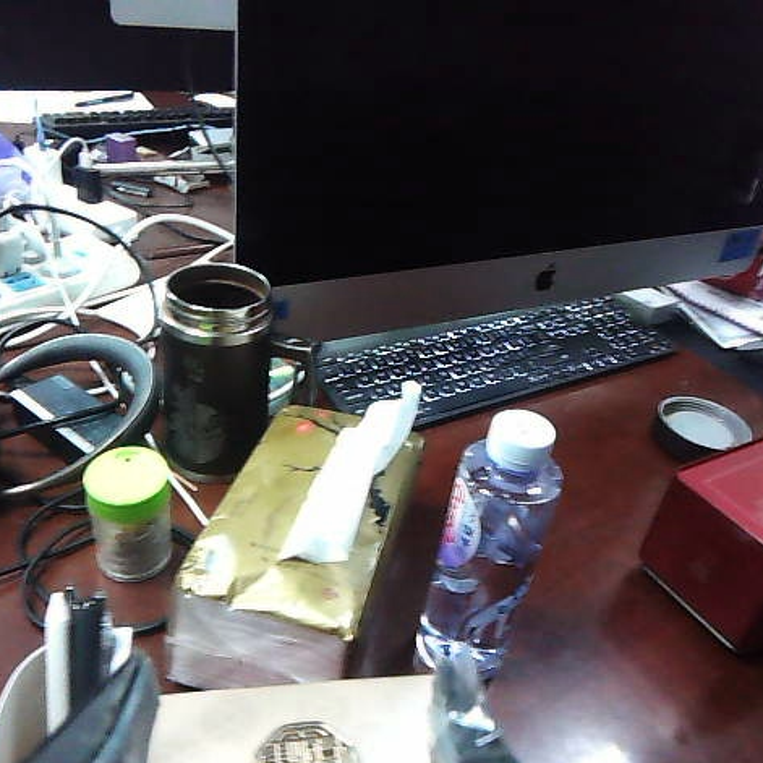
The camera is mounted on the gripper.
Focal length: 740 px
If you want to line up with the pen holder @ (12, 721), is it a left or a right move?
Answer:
left
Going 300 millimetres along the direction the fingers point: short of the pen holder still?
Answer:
no
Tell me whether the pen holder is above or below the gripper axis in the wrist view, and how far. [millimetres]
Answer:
down: 171 millimetres
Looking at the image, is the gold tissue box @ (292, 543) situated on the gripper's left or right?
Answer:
left
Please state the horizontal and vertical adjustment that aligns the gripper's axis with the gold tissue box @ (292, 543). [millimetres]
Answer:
left: 26 millimetres and down: 161 millimetres
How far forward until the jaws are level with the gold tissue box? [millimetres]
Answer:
roughly 252 millimetres
